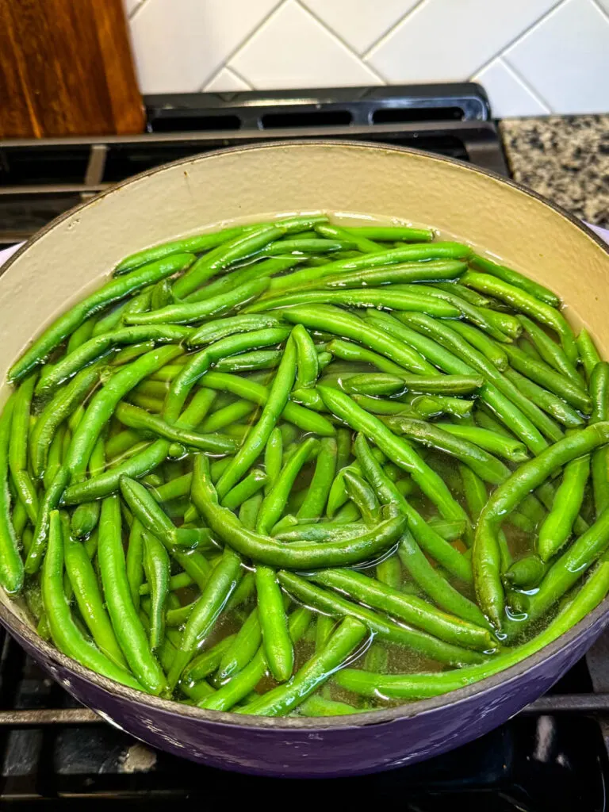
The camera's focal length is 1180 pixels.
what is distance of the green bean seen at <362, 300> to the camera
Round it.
59 centimeters
